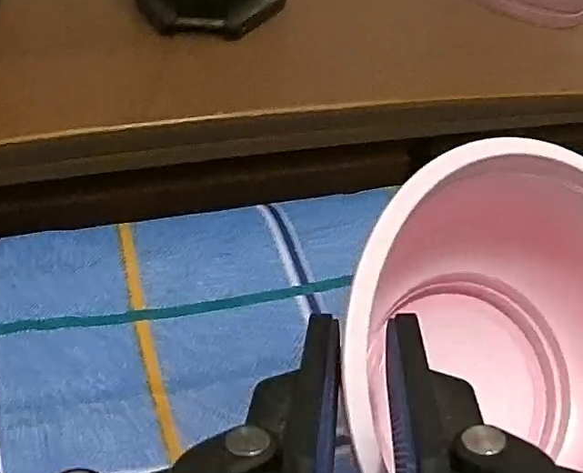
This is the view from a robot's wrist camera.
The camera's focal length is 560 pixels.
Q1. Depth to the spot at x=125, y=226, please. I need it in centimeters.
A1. Estimated at 28.9 cm.

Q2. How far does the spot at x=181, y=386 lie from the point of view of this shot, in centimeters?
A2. 23.1 cm.

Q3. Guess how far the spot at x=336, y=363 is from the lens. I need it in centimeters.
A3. Close to 10.4 cm.

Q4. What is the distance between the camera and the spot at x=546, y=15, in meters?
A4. 0.418 m.

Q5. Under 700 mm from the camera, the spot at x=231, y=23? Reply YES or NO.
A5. YES

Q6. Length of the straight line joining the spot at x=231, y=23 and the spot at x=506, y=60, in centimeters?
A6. That's roughly 19.8 cm.

